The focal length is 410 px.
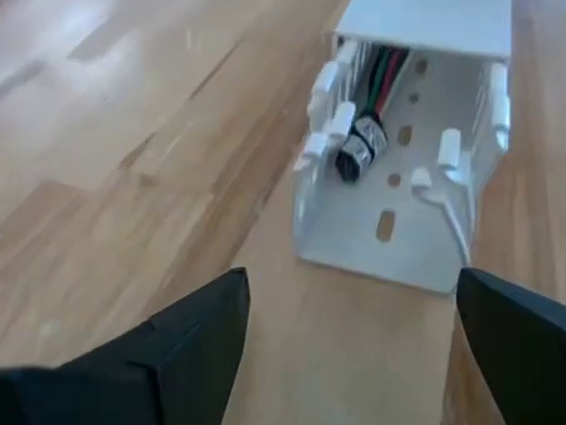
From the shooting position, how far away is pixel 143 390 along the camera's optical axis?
0.06 m

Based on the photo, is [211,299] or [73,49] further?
[73,49]

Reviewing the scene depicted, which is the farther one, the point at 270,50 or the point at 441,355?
the point at 270,50

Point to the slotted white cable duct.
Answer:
[414, 140]

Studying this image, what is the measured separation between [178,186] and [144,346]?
97mm

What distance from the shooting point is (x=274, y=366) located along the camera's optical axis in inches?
4.37

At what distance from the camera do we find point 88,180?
6.39 inches

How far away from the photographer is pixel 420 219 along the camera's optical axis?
13.2 centimetres

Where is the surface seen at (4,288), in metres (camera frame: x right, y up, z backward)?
(-0.087, -0.024, -0.135)

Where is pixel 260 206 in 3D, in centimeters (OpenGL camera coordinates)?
(-0.8, 0.2, -14.7)

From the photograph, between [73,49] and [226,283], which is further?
[73,49]

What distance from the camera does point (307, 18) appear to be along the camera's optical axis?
0.755ft

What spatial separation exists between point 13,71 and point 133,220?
0.13 meters

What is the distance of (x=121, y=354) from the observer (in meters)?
0.06

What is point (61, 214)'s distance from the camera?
0.501 feet

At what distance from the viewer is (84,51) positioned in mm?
223

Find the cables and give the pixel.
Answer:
(374,84)

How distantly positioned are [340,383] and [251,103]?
126 millimetres

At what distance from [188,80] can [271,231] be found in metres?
0.10
